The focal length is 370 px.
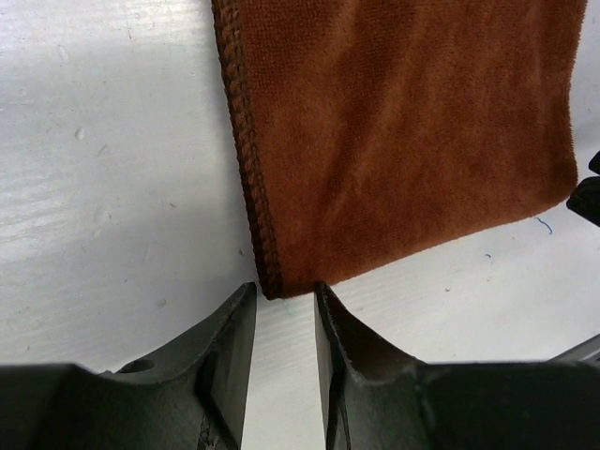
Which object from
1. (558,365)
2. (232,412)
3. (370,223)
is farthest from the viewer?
(370,223)

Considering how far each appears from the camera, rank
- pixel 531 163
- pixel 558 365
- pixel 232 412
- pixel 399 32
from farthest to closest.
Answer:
1. pixel 531 163
2. pixel 399 32
3. pixel 232 412
4. pixel 558 365

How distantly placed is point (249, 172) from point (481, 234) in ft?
0.455

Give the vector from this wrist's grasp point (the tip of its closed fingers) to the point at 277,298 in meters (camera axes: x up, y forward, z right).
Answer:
(-0.005, 0.004, -0.004)

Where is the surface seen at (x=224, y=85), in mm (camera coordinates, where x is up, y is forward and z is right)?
(47, 121, -27)

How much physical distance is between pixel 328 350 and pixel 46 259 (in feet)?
0.328

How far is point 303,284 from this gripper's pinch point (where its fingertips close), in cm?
0.8

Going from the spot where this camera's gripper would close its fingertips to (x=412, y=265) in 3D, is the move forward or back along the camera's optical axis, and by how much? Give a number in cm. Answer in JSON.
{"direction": "forward", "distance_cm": 4.0}

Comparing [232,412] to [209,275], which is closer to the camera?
[232,412]

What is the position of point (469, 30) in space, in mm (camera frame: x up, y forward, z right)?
(78, 142, 64)

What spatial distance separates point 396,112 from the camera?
14.2 centimetres

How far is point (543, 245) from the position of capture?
0.227 metres

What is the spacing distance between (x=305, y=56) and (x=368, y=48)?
0.99 inches

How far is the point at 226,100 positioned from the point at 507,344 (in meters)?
0.250

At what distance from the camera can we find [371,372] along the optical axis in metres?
0.066

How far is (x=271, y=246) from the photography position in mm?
141

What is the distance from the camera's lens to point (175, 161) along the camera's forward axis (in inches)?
4.90

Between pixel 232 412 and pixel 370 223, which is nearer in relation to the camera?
pixel 232 412

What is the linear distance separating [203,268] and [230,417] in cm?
6.8

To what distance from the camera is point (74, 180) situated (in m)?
0.115

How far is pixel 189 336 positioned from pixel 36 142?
0.246ft

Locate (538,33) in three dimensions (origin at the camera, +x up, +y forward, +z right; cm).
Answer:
(8.2, 15.3, 9.8)

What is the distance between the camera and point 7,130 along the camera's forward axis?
4.07 inches

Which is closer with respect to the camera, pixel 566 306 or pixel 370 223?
pixel 370 223

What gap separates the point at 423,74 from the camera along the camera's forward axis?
14.1cm

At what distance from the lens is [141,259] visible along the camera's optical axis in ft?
0.434

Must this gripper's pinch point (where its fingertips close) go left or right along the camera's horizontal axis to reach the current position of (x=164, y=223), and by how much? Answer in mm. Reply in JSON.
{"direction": "left", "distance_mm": 43}
